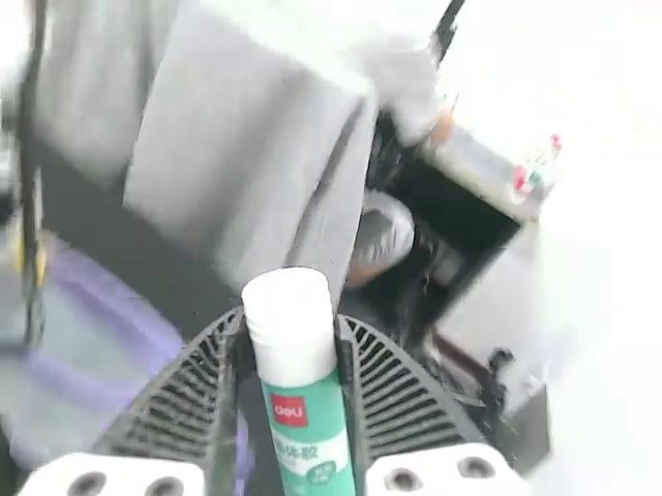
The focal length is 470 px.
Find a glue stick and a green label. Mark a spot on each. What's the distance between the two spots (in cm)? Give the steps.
Glue stick: pixel (288, 310), depth ≈ 12.1 cm
Green label: pixel (306, 415), depth ≈ 13.0 cm
Difference in the image plane ≈ 3.1 cm
Depth difference = 13.0 − 12.1 = 0.9 cm
Straight-line distance = √(difference in the image plane² + depth difference²) = √(3.1² + 0.9²) = 3.2 cm
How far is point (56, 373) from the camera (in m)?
0.360
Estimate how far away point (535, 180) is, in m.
1.643
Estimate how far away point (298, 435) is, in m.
0.133
